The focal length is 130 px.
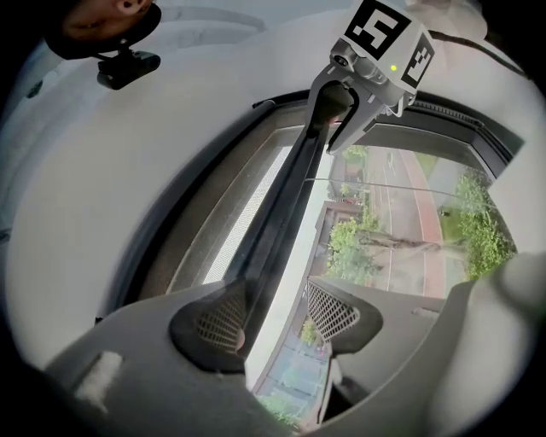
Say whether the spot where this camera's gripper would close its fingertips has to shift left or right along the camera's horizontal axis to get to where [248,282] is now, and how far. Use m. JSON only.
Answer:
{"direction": "left", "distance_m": 0.031}

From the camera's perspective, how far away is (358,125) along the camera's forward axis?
11.2 cm

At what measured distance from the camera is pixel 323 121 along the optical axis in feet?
0.53

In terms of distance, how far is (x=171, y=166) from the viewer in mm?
288

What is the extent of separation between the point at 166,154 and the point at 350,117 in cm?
41.2

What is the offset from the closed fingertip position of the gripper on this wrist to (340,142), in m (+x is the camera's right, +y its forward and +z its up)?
(0.076, 0.031, 0.147)

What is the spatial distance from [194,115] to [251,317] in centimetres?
50.4

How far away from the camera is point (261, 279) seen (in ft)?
0.35

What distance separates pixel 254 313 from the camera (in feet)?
0.32

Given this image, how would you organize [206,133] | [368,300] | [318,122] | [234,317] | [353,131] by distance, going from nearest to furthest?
[368,300] < [234,317] < [353,131] < [318,122] < [206,133]

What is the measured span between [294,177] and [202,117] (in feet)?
1.37

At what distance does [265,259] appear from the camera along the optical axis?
112 mm

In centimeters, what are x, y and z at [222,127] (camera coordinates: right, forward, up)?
(-19.0, 39.5, 32.2)

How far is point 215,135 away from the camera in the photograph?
38.2 centimetres

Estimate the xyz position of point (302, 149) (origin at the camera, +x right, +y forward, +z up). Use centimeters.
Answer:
(3.6, 15.5, 8.7)

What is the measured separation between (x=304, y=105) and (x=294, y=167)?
1.226 feet

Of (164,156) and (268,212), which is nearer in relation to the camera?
(268,212)

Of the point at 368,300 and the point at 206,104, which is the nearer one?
the point at 368,300

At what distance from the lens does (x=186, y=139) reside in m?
0.30

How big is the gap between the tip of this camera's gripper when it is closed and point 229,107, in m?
0.58

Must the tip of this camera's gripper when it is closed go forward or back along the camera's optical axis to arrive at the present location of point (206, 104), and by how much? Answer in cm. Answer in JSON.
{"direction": "forward", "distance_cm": 20.5}

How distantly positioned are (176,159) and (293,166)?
0.35 meters

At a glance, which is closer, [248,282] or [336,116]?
[248,282]

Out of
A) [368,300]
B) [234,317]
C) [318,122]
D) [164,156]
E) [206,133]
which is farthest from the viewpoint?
[206,133]

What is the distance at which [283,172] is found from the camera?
13.9 cm

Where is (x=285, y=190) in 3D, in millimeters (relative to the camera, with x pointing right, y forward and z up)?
(11, 134, 27)

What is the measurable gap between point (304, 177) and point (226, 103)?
0.49 m
